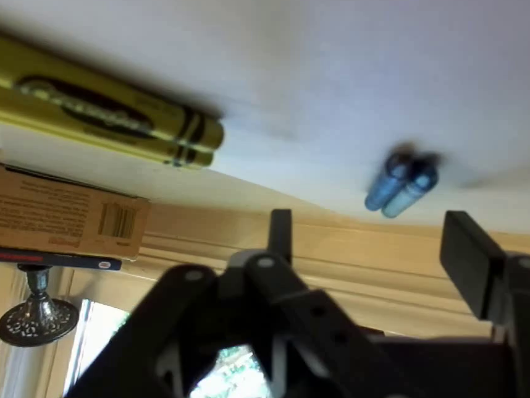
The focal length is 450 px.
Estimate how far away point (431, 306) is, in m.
0.321
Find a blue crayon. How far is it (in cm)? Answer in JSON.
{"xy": [391, 178], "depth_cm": 13.3}
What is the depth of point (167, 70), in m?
0.089
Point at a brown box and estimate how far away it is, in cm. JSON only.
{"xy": [21, 211], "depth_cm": 30.8}
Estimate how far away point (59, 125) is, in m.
0.117
